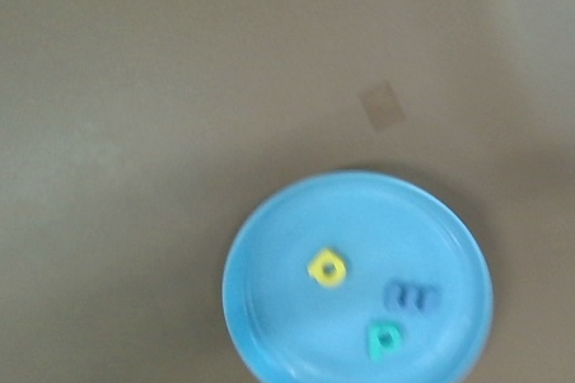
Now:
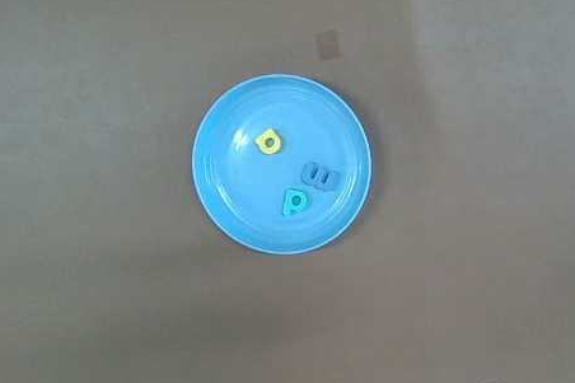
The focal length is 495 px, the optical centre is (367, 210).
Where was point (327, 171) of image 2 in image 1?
[421, 288]
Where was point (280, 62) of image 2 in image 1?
[316, 149]
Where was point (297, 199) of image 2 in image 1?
[385, 336]
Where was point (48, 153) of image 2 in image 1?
[31, 340]
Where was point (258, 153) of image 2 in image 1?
[315, 285]
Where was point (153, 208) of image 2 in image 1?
[189, 381]
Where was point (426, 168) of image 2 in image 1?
[567, 252]
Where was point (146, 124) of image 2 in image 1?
[149, 276]
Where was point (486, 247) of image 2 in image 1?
out of view
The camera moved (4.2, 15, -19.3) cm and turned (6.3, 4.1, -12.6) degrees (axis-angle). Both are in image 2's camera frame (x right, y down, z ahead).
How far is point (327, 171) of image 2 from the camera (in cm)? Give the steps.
Match in image 1: (421, 288)
Lens distortion: small
Corrected for the turn = (421, 288) rotated by (-6.3, -4.1, 12.6) degrees = (362, 350)
Parallax in y = 350 - 171 = 179 px
Pixels from centre = 350 - 210 = 140 px
Depth = (focal length * move down - pixels from centre * move ahead) / parallax = (495 * 15 - 140 * (-19.3)) / 179 = (7425 - (-2702)) / 179 = 10127 / 179 = 56.6 cm
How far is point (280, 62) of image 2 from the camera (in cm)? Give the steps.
Match in image 1: (316, 149)
Lens distortion: small
Corrected for the turn = (316, 149) rotated by (-6.3, -4.1, 12.6) degrees = (289, 189)
Parallax in y = 189 - 62 = 127 px
Pixels from centre = 189 - 210 = -21 px
Depth = (focal length * move down - pixels from centre * move ahead) / parallax = (495 * 15 - (-21) * (-19.3)) / 127 = (7425 - 405.3) / 127 = 7019.7 / 127 = 55.3 cm
